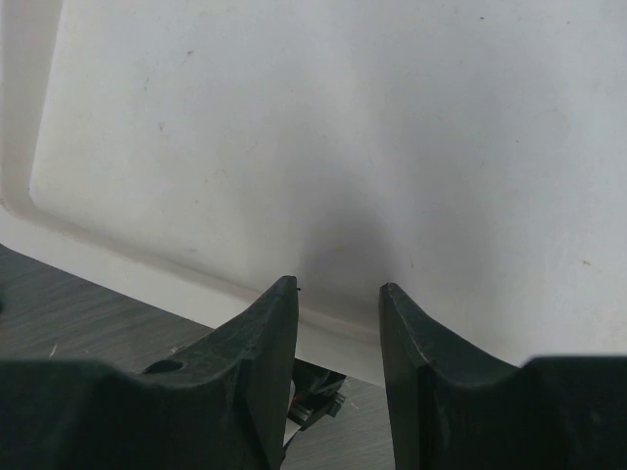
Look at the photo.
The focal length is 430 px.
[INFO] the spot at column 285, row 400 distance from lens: 11.5 cm
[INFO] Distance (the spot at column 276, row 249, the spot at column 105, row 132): 8.1 cm
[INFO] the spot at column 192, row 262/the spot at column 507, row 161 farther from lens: the spot at column 192, row 262
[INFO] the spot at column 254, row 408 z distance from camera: 7.6 cm
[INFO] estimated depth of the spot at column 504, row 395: 4.0 cm
